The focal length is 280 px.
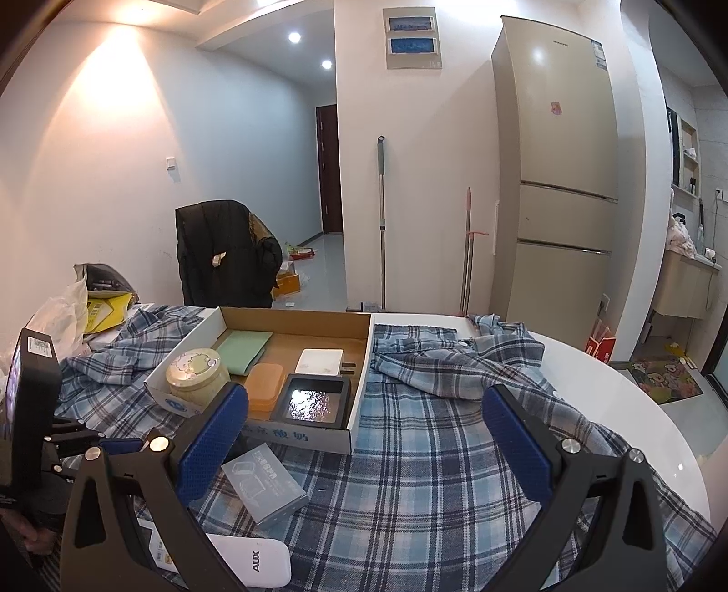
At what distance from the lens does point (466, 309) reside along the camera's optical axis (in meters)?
1.482

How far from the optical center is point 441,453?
0.703 ft

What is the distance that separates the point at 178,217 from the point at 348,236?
1045 mm

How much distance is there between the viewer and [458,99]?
3.918ft

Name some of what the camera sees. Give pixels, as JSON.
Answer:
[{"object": "worktop", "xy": [637, 410]}]

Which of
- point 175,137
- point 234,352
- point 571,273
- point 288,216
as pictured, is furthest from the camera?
point 288,216

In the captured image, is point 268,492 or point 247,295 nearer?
point 268,492

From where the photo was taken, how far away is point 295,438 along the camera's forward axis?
0.216 m

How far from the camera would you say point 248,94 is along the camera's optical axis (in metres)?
2.131

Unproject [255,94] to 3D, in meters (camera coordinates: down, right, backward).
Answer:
(-2.263, -1.159, -2.231)

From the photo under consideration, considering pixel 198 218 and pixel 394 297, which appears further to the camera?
pixel 394 297

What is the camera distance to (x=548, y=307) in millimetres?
1100

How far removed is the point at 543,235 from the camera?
979mm

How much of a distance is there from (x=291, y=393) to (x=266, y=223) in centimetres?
301.9

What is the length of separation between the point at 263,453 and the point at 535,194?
47.73 inches

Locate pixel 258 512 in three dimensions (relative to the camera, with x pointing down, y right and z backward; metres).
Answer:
(0.148, -0.074, -0.148)

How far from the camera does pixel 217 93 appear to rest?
1.730 m

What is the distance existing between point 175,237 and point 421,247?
5.785 ft
